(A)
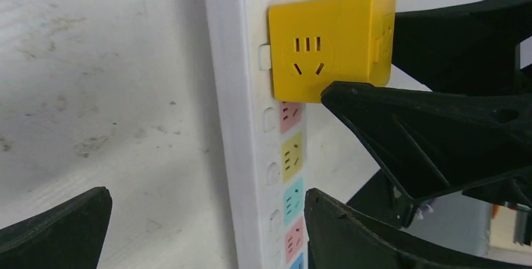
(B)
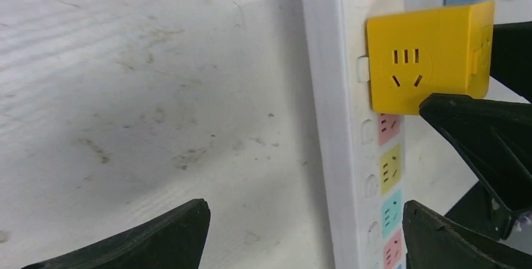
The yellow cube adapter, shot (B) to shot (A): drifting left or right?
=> left
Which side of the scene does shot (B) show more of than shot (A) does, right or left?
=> left
